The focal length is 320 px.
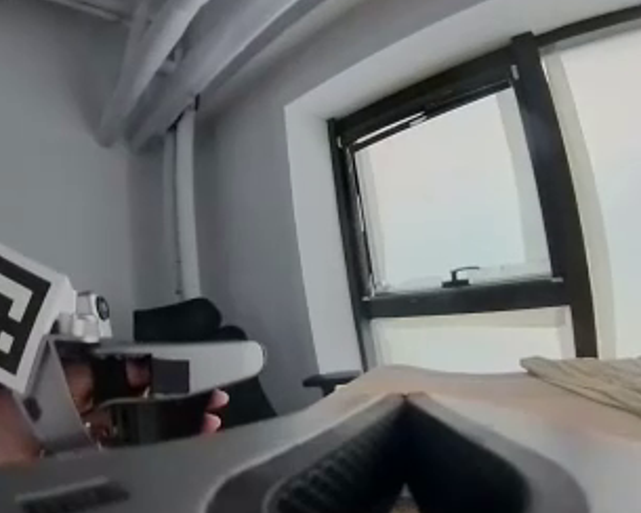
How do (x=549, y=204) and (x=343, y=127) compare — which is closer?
(x=549, y=204)

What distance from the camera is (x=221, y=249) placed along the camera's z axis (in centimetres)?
172.1

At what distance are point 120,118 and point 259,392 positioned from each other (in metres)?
1.530

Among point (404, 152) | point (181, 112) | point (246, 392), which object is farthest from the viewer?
point (181, 112)

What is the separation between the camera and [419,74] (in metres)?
1.102

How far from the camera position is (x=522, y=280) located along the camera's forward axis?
952mm

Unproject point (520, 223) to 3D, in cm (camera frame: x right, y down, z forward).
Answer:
(71.0, -11.3, 98.3)

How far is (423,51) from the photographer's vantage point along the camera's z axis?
3.092 feet

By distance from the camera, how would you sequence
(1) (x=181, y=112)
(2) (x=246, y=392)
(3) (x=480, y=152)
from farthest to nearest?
(1) (x=181, y=112)
(2) (x=246, y=392)
(3) (x=480, y=152)

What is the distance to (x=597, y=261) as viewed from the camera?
0.780m

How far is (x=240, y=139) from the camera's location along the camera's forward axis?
1565mm

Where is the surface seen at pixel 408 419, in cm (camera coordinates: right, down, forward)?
(2.7, 5.5, 9.7)

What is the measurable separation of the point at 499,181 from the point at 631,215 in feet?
1.597

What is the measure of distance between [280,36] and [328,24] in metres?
0.206

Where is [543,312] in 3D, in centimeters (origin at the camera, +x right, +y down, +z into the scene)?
(76.6, 21.1, 92.6)

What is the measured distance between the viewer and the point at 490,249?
3.532 feet

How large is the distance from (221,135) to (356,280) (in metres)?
1.090

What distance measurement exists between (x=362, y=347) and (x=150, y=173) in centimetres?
169.4

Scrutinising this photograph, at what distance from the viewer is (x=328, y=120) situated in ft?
4.846

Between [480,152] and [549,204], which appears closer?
[549,204]

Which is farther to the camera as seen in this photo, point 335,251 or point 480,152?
point 335,251

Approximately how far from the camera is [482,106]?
3.338 ft

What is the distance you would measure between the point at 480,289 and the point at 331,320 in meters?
0.616
